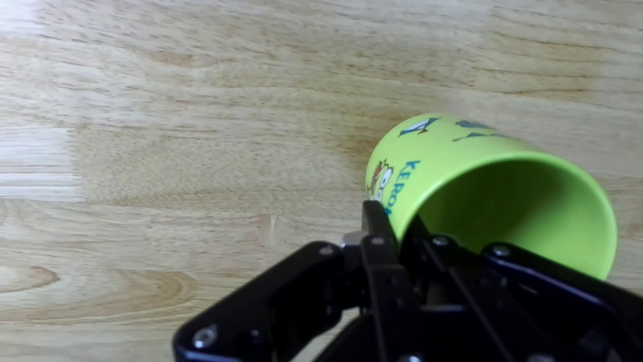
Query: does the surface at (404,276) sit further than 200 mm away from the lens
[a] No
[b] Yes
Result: a
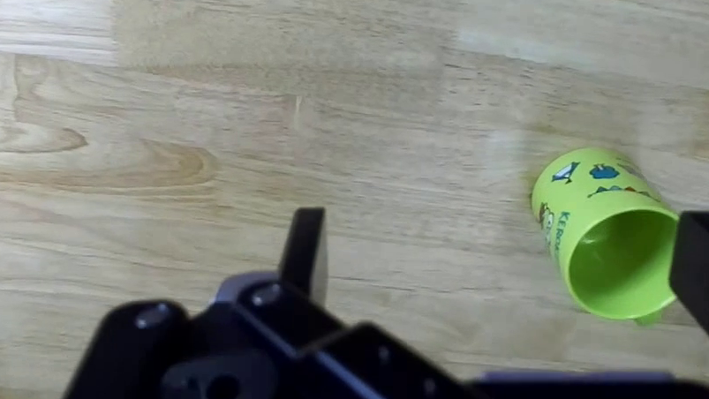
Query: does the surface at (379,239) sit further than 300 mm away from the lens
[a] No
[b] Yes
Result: b
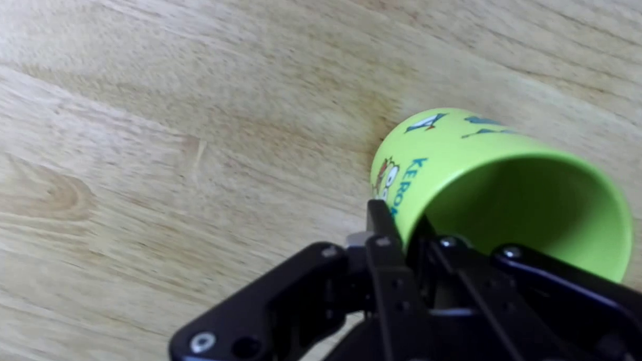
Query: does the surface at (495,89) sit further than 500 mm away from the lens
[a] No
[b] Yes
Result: a
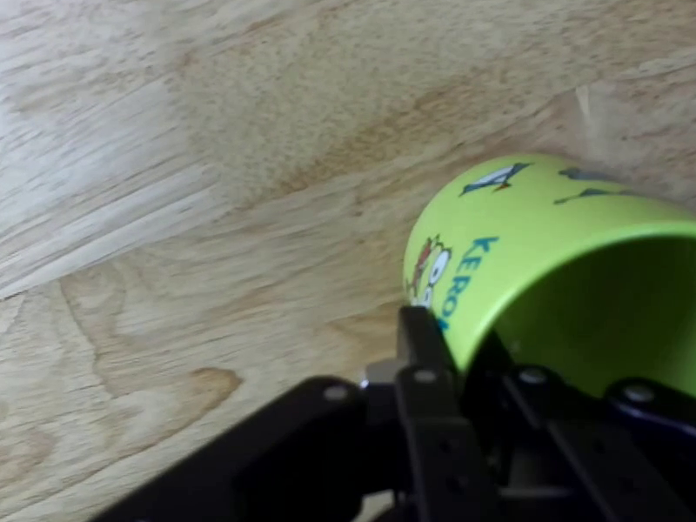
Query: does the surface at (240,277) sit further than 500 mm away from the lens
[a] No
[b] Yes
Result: a
